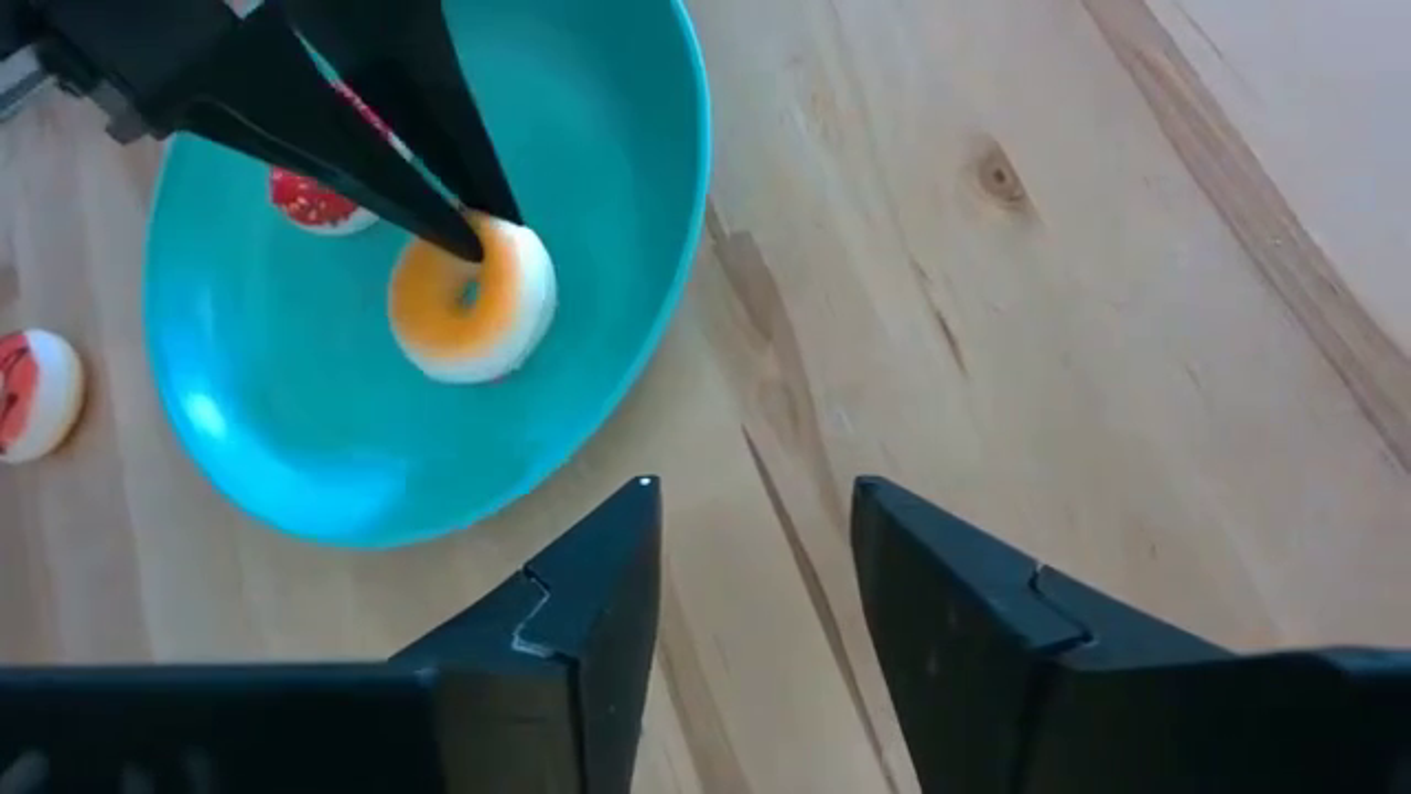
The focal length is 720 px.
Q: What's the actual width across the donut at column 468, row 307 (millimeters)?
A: That'd be about 44mm.
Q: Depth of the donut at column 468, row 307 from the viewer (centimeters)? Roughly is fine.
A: About 18cm from the camera.
